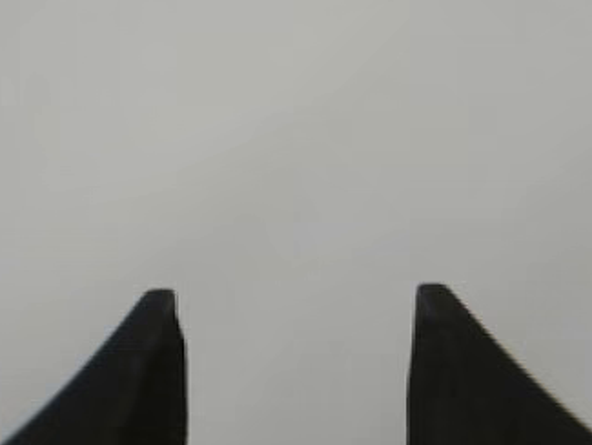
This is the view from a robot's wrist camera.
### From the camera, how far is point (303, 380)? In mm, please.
Looks like 347 mm.

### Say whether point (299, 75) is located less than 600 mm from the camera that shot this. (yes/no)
Yes

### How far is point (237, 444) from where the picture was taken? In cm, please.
It's about 34.1 cm away.

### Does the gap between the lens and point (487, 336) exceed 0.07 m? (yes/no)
Yes

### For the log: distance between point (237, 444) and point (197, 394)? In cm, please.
2.9 cm or so.

